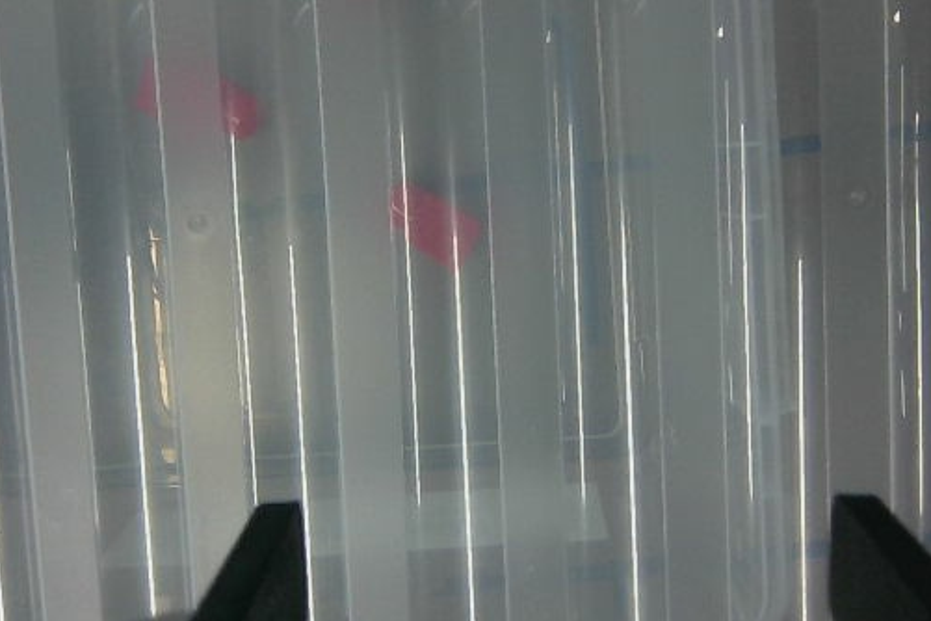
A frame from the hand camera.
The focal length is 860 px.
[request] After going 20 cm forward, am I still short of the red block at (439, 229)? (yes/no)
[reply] No.
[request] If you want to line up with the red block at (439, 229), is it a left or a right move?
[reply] Left.
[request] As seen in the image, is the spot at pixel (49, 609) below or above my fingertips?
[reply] Below.
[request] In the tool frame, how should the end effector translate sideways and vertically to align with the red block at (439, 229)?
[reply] 3.4 cm left; 3.5 cm up.
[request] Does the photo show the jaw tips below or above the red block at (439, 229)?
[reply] Below.
